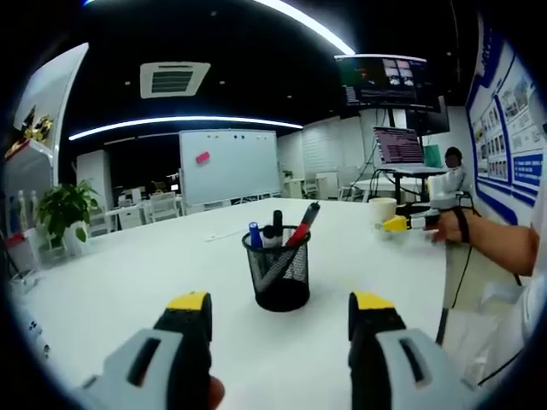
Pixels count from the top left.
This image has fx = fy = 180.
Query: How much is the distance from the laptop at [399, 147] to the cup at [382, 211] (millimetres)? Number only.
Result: 712
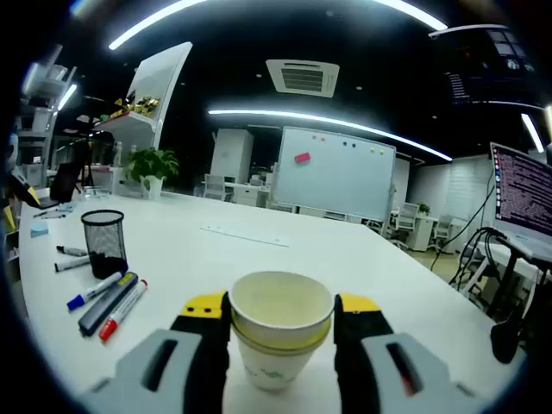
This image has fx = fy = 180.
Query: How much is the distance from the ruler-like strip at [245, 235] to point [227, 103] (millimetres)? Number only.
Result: 4154
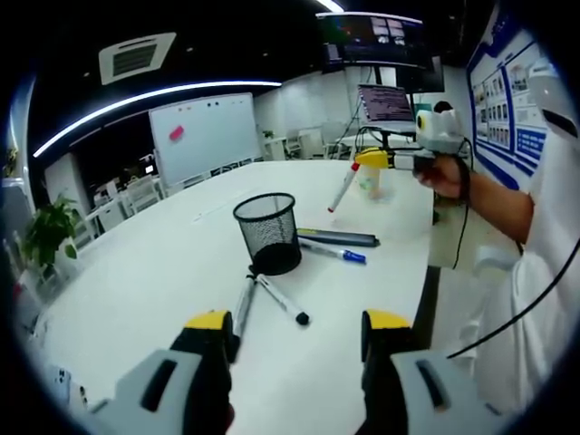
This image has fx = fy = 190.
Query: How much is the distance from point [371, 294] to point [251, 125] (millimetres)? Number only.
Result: 1635
